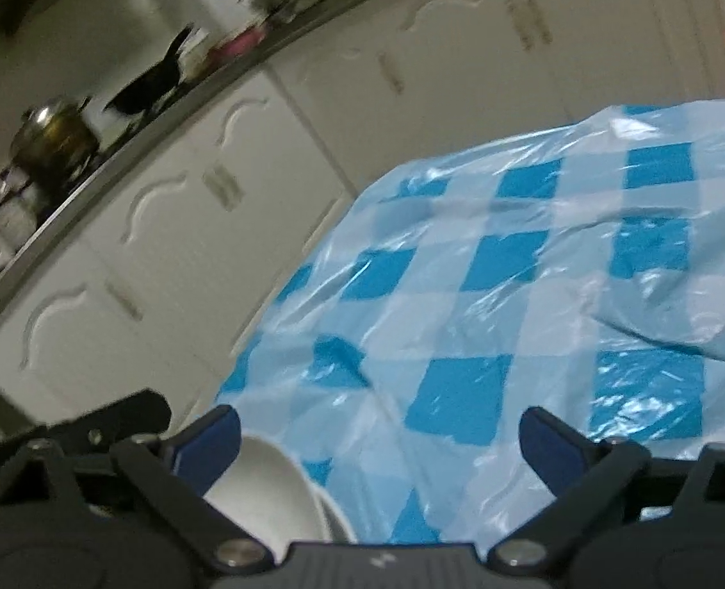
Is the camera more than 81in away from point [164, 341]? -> no
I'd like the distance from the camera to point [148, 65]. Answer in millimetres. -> 1399mm
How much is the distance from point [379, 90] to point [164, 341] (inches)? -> 32.4in
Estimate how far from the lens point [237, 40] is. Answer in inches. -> 51.4in
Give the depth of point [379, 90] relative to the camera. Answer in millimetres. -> 1176mm
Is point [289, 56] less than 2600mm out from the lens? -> yes
